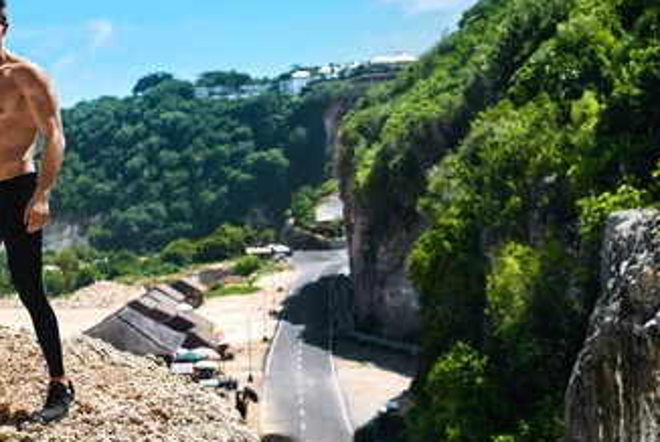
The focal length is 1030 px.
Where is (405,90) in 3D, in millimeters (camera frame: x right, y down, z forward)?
(4763, -8181, 64334)

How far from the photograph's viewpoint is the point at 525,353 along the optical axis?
25509mm

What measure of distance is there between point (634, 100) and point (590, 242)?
5203 mm

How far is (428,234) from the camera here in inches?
1328

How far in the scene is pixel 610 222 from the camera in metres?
14.4

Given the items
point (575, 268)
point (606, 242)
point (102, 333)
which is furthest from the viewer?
point (102, 333)

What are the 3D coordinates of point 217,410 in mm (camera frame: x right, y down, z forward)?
(-820, 1386, 7659)

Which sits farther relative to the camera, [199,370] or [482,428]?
[199,370]

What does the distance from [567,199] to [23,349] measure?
20671 mm

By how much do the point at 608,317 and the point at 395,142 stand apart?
122 ft

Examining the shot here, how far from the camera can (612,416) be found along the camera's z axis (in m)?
11.7

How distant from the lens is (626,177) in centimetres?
2419

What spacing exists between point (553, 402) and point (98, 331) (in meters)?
16.9

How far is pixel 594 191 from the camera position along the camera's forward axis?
25781 millimetres

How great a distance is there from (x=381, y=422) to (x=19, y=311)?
18649 mm

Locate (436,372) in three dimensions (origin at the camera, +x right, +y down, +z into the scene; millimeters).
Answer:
(2810, 3975, 27252)

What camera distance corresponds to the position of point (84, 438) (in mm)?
6282

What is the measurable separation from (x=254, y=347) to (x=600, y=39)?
2898cm

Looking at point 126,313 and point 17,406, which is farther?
point 126,313

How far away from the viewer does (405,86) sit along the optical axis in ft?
215

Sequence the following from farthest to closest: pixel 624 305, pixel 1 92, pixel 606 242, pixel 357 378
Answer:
pixel 357 378, pixel 606 242, pixel 624 305, pixel 1 92

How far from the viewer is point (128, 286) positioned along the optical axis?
6821cm

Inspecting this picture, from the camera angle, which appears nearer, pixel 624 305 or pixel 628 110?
pixel 624 305
